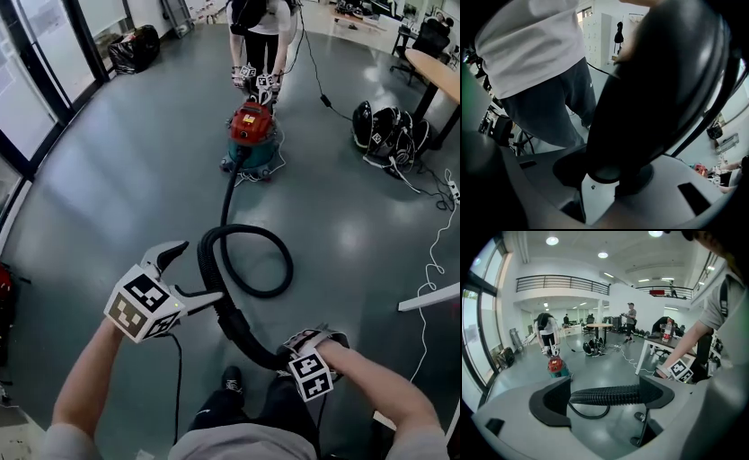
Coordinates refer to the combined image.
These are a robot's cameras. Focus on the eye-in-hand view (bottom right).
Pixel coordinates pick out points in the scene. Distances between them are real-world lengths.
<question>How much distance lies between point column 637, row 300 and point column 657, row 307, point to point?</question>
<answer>Around 4.1 feet, point to point.</answer>
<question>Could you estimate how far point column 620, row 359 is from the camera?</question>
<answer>That's 5.6 feet.</answer>
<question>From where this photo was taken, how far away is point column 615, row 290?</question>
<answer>13.9 feet from the camera.</answer>
